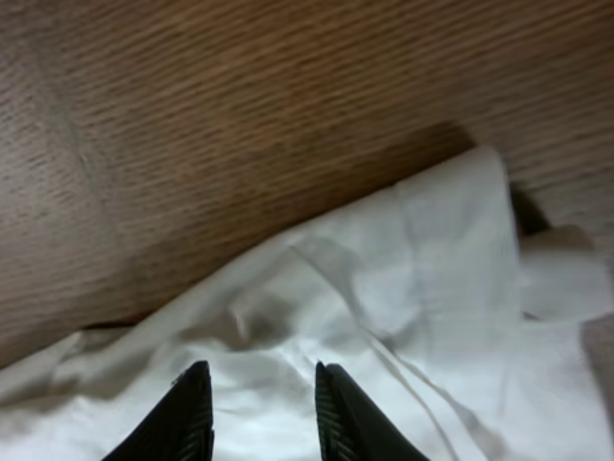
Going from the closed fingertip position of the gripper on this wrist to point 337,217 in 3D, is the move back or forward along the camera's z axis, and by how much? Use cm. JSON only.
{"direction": "forward", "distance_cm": 2.5}

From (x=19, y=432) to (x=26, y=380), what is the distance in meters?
0.020

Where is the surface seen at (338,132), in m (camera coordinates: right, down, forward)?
(0.008, -0.027, 0.117)

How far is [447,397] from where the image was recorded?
0.456 ft

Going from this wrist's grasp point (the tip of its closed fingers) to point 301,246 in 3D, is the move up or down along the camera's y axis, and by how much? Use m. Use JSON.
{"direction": "up", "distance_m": 0.030}

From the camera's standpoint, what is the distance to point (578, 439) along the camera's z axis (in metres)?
0.157

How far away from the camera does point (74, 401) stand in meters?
0.139

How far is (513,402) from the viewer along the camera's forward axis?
14.7 cm

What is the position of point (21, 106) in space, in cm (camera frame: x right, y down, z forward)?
(-8.2, -3.5, 11.1)

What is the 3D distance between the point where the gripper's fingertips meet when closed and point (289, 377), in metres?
0.043

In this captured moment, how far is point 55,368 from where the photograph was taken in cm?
14.0

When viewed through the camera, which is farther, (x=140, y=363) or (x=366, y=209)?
(x=140, y=363)

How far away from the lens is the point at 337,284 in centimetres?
12.3

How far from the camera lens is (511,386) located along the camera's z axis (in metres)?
0.143

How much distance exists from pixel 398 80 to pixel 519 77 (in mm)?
32

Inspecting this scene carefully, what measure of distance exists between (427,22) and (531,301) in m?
0.079

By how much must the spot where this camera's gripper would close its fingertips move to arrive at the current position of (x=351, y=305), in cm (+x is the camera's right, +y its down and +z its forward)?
(2.1, -1.2, 3.0)

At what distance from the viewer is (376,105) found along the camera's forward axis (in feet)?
0.375

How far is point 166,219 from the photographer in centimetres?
12.5

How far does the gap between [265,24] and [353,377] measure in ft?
0.352

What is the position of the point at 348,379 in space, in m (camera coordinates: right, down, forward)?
(0.008, 0.029, 0.083)

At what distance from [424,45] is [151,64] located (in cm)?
7.2

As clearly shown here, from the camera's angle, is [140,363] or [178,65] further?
[140,363]

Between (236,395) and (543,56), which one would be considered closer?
(543,56)

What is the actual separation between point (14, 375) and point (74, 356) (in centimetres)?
2.8
